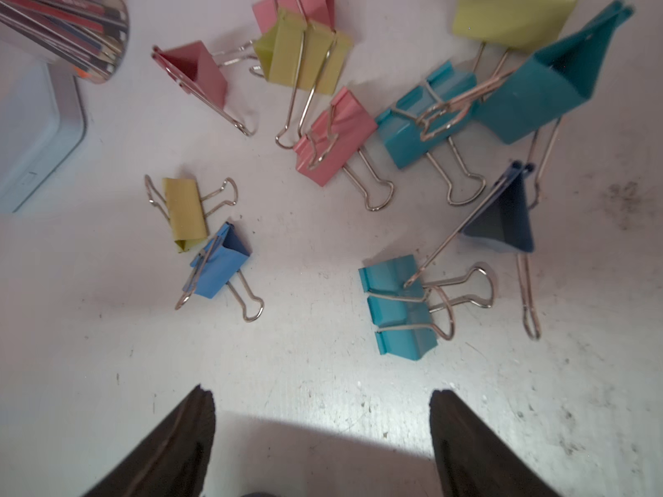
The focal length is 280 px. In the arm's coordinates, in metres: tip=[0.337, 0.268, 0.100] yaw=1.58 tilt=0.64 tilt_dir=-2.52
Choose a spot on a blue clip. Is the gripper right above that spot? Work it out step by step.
Blue clip: pixel (554, 81)
Spot straight below the gripper: (381, 345)
Error right in the picture: about 0.075 m
Error up in the picture: about 0.110 m
Picture right, in the arm's axes = (cos(yaw), sin(yaw)) = (cos(1.58), sin(1.58)) = (-0.009, 1.000)
Picture up, in the arm's axes = (-sin(yaw), cos(yaw)) = (-1.000, -0.009)
Move = error right * picture right + error up * picture up = 0.075 * (-0.009, 1.000) + 0.110 * (-1.000, -0.009) = (-0.111, 0.074) m
Goal = tip + move = (0.337, 0.268) + (-0.111, 0.074) = (0.226, 0.342) m
Distance to move = sqrt((-0.111)^2 + 0.074^2) = 0.133 m
Lined up (within 0.02 m)? 0.133 >= 0.02, so no
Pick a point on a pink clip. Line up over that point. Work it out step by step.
Pink clip: pixel (355, 126)
Spot straight below the gripper: (381, 345)
Error right in the picture: about -0.012 m
Error up in the picture: about 0.121 m
Picture right, in the arm's axes = (cos(yaw), sin(yaw)) = (cos(1.58), sin(1.58)) = (-0.009, 1.000)
Picture up, in the arm's axes = (-sin(yaw), cos(yaw)) = (-1.000, -0.009)
Move = error right * picture right + error up * picture up = -0.012 * (-0.009, 1.000) + 0.121 * (-1.000, -0.009) = (-0.121, -0.013) m
Goal = tip + move = (0.337, 0.268) + (-0.121, -0.013) = (0.216, 0.255) m
Distance to move = sqrt((-0.121)^2 + (-0.013)^2) = 0.122 m
Lined up already (within 0.02 m)? 0.122 >= 0.02, so no
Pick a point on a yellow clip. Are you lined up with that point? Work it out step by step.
Yellow clip: pixel (523, 25)
Spot straight below the gripper: (381, 345)
Error right in the picture: about 0.073 m
Error up in the picture: about 0.155 m
Picture right, in the arm's axes = (cos(yaw), sin(yaw)) = (cos(1.58), sin(1.58)) = (-0.009, 1.000)
Picture up, in the arm's axes = (-sin(yaw), cos(yaw)) = (-1.000, -0.009)
Move = error right * picture right + error up * picture up = 0.073 * (-0.009, 1.000) + 0.155 * (-1.000, -0.009) = (-0.156, 0.072) m
Goal = tip + move = (0.337, 0.268) + (-0.156, 0.072) = (0.181, 0.340) m
Distance to move = sqrt((-0.156)^2 + 0.072^2) = 0.172 m
Lined up (within 0.02 m)? 0.172 >= 0.02, so no
